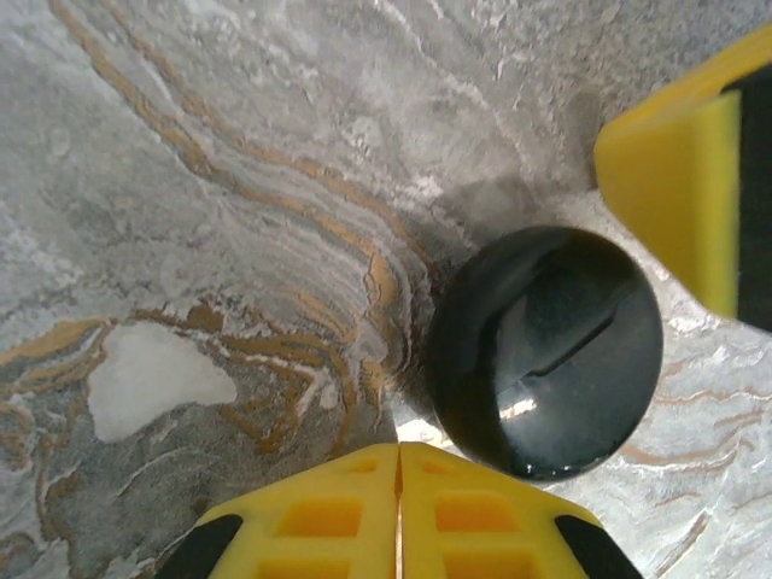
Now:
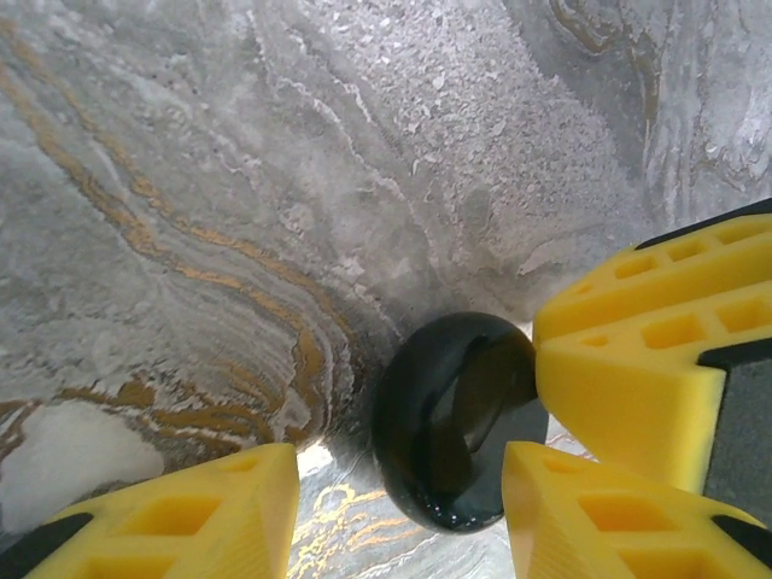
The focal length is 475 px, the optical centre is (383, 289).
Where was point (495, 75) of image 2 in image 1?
out of view
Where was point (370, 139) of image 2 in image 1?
[444, 38]
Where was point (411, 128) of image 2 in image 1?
[494, 22]
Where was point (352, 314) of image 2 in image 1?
[431, 240]
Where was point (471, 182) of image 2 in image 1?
[573, 84]
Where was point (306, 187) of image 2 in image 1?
[371, 98]
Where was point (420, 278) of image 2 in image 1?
[511, 199]
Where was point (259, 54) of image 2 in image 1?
out of view
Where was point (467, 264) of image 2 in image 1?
[571, 184]
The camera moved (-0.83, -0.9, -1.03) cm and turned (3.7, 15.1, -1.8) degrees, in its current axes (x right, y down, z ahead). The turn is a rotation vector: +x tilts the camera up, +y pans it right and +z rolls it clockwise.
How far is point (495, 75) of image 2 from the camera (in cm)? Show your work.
In image 1: out of view, so can't triangulate
Depth by eye ≈ 12.3 cm
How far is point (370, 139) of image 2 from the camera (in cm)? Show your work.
In image 1: (444, 38)
Lens distortion: small
With the camera's turn undone = (444, 38) rotated by (-3.7, -15.1, 1.8) degrees = (325, 76)
Shift in y = 76 − 139 = -63 px
Pixels from centre = 76 − 289 = -213 px
Depth = (focal length × move down − pixels from centre × move ahead) / shift = (475 × (-0.9) − (-213) × (-1.03)) / (-63) = (-427.5 − 219.39) / (-63) = -646.89 / (-63) = 10.3 cm
